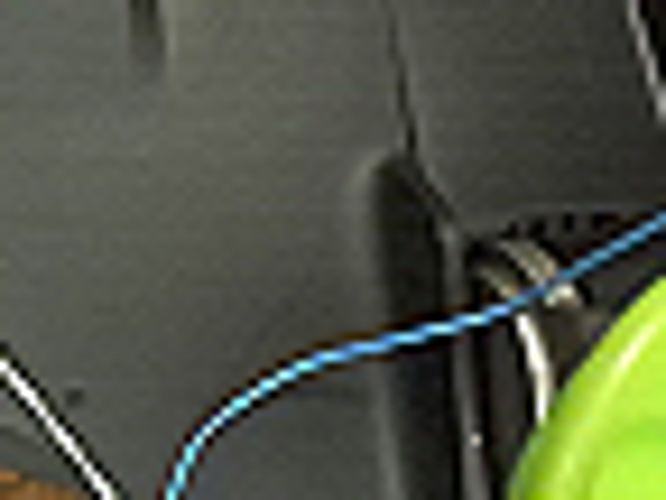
How far does the point at (x=356, y=449) lie from the point of view of this shot (cm)? Answer in JSON.
Answer: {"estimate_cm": 40.8}
distance camera the point at (x=97, y=152)
Answer in cm. Answer in JSON.
Answer: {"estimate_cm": 40.9}
distance from the point at (x=4, y=50) to the point at (x=272, y=217) (cm)? Answer in JSON.
Answer: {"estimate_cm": 15.4}
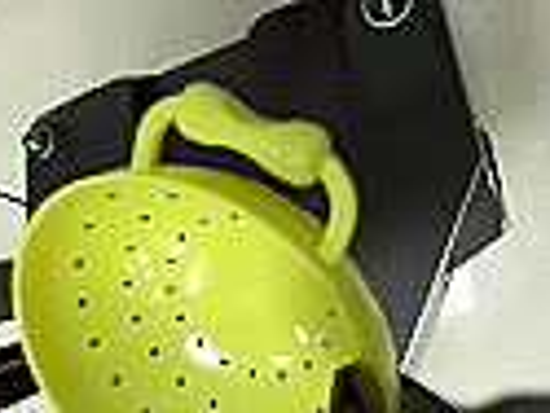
How far does the point at (x=473, y=195) lie from the point of view of this shot (cm)? Answer in JSON.
Answer: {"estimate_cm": 37.0}
distance camera the point at (x=468, y=120)
Answer in cm. Answer in JSON.
Answer: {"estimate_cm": 37.9}
distance from the point at (x=468, y=120) to the point at (x=270, y=340) (cm)? Answer in JSON.
Answer: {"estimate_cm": 32.4}
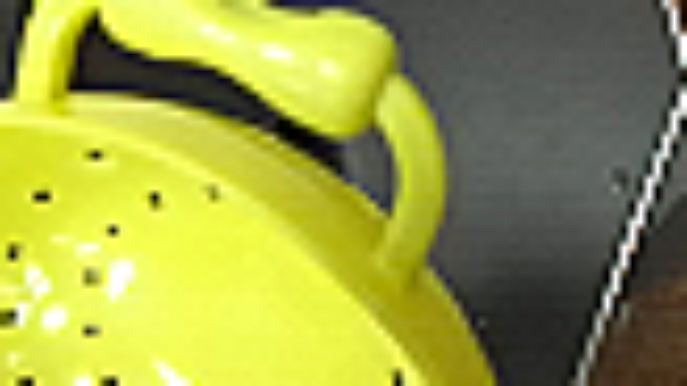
How far does the point at (x=498, y=130) lie from the point of view of this shot (cm)? Answer in JSON.
Answer: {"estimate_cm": 41.0}
distance camera the point at (x=498, y=104)
Answer in cm. Answer in JSON.
Answer: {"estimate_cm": 41.3}
distance from the point at (x=171, y=155) to the point at (x=104, y=213) (cm)? Answer in JSON.
Answer: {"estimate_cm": 4.6}
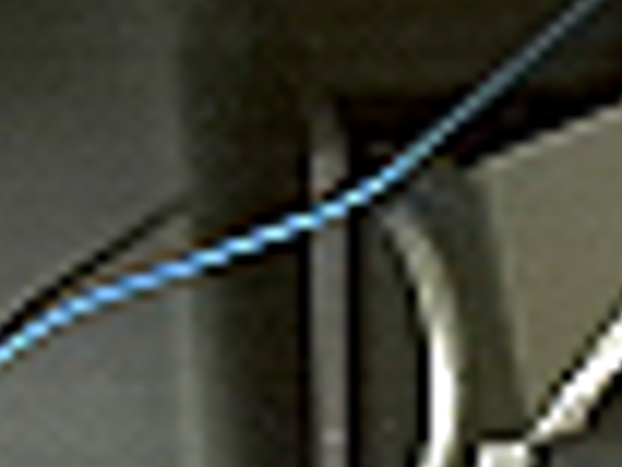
How far does the point at (x=376, y=449) lie from the point of view of this shot (cm)? Answer in JSON.
Answer: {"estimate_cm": 33.5}
distance camera the point at (x=388, y=401)
Answer in cm. Answer in JSON.
Answer: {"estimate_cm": 33.1}
distance from the point at (x=161, y=329) to the point at (x=41, y=293) (cm)? Answer in JSON.
Answer: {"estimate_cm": 4.0}
